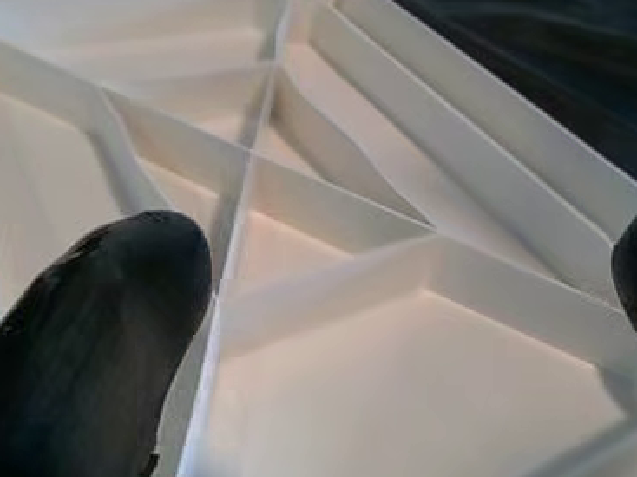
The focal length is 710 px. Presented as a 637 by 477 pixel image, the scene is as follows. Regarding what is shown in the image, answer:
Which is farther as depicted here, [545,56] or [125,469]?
[545,56]

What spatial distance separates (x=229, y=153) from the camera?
0.308 m

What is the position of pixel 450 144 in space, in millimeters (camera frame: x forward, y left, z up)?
(366, -70, 49)

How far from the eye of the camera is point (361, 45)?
1.435ft

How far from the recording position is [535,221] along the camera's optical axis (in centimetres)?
32.0

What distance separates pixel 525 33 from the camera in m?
0.533

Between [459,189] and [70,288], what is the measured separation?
0.295 meters

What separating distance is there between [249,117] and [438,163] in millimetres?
102

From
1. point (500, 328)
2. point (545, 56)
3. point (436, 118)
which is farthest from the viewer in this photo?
point (545, 56)

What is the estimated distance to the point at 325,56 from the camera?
468 mm

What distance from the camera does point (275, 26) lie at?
18.45 inches

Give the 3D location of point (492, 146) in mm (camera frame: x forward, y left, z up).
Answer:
(348, -87, 46)

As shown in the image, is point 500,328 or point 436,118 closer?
point 500,328

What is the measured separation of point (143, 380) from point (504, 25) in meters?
0.520

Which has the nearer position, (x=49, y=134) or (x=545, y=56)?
(x=49, y=134)

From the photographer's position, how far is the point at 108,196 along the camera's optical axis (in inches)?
11.76

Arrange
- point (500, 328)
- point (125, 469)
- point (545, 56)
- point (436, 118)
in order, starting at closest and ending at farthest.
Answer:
point (125, 469) → point (500, 328) → point (436, 118) → point (545, 56)

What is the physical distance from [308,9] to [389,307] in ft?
0.924

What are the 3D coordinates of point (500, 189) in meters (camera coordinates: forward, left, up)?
(0.337, -0.089, 0.024)

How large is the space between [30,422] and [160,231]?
0.109ft

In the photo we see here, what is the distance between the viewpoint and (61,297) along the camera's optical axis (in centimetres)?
7.3

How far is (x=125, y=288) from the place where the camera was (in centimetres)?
8.0
